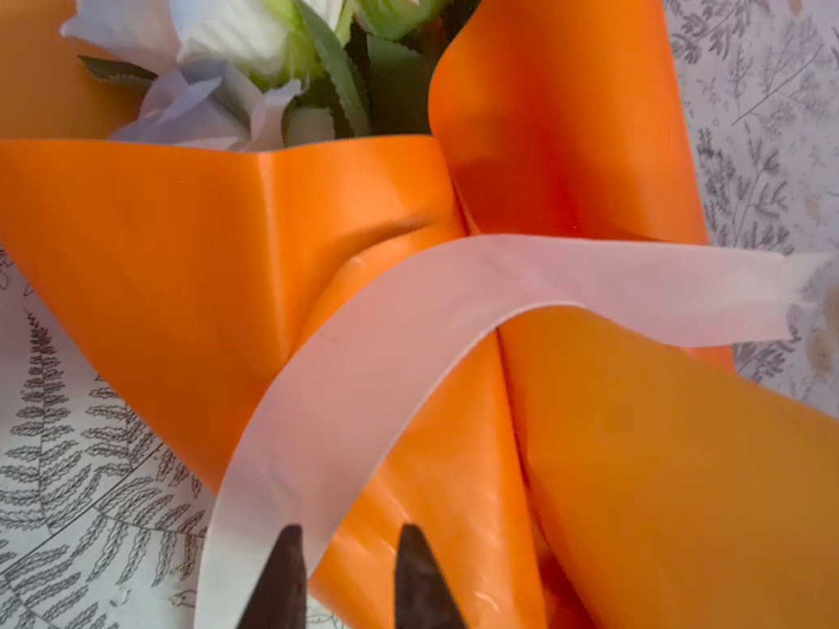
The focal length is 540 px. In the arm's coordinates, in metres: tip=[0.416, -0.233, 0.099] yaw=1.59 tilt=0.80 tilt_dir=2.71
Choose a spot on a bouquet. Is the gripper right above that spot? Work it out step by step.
Bouquet: pixel (432, 113)
Where the gripper would land: (232, 477)
Error right in the image: about 0.042 m
Error up in the image: about 0.100 m
Image right, in the arm's axes = (cos(yaw), sin(yaw)) = (cos(1.59), sin(1.59)) = (-0.019, 1.000)
Image up, in the arm's axes = (-sin(yaw), cos(yaw)) = (-1.000, -0.019)
Move = error right * image right + error up * image up = 0.042 * (-0.019, 1.000) + 0.100 * (-1.000, -0.019) = (-0.101, 0.040) m
New position = tip + move = (0.416, -0.233) + (-0.101, 0.040) = (0.315, -0.193) m
Length of the move = sqrt((-0.101)^2 + 0.040^2) = 0.109 m
Lined up (within 0.02 m)? 0.109 >= 0.02, so no
